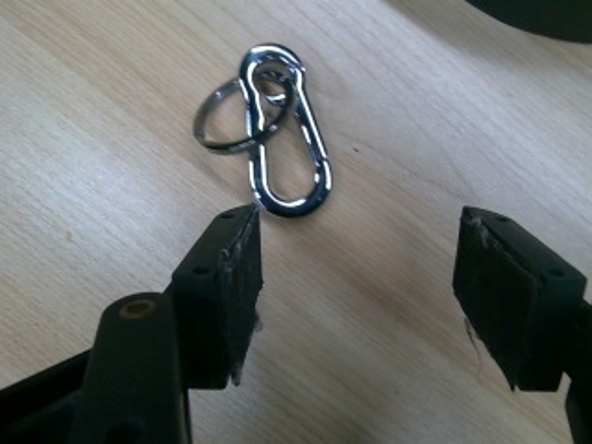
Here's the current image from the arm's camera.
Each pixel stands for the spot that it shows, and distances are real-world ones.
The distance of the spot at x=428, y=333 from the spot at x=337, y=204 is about 0.047 metres.
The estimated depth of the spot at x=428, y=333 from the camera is 0.116 metres.
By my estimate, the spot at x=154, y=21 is 0.122 metres from the camera.
